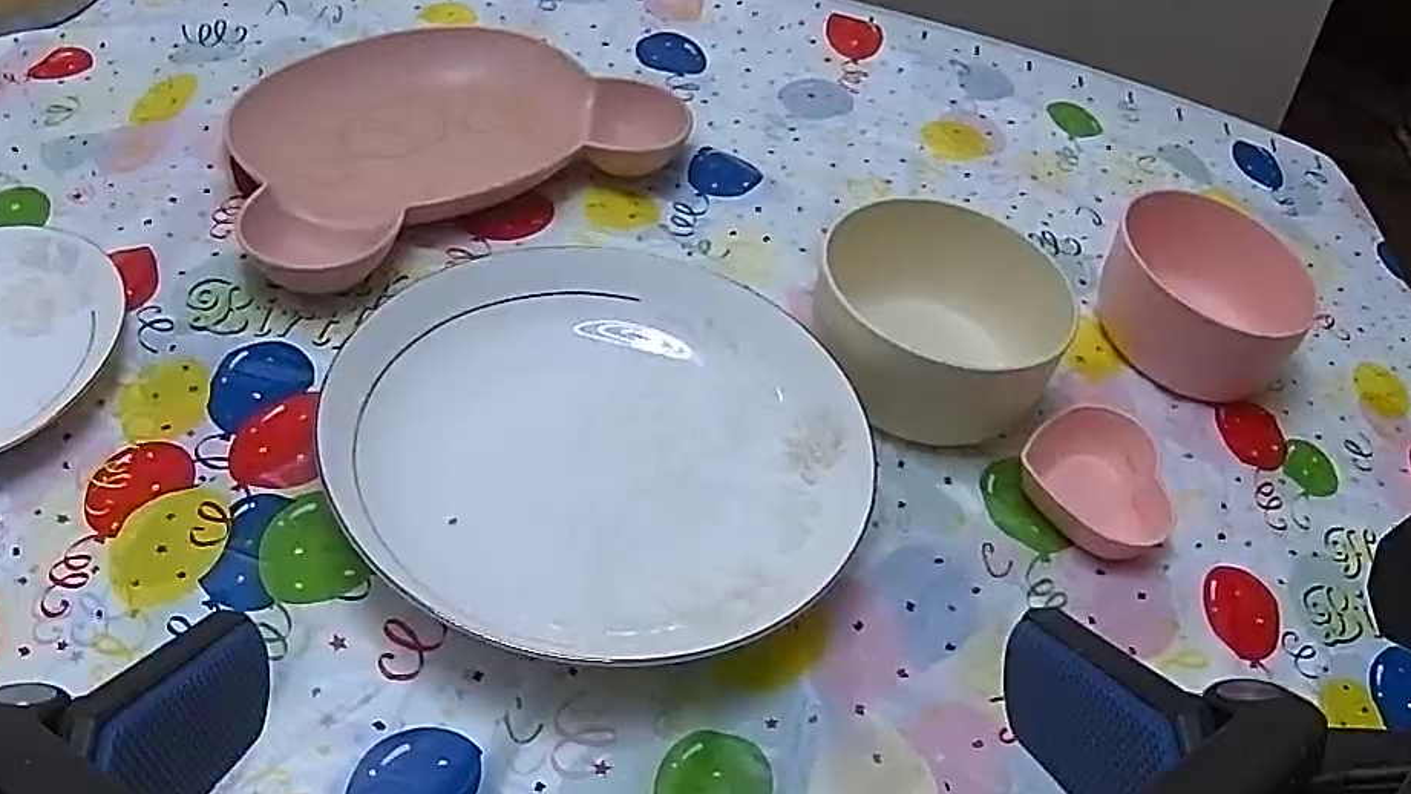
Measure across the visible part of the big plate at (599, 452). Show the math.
Real size ≈ 19.7 cm
Edge pixels: (320, 457), (874, 457)
Apparent size = 874 − 320 = 554 px
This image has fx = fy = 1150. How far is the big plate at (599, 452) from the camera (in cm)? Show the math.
Depth = focal length × real size ÷ apparent size = 1150 × 19.7 ÷ 554 = 40.9 cm
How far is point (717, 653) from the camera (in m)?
0.342
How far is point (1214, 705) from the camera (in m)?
0.095
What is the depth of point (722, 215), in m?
0.562
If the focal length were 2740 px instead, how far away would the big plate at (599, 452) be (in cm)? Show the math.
Depth = focal length × real size ÷ apparent size = 2740 × 19.7 ÷ 554 = 97.4 cm
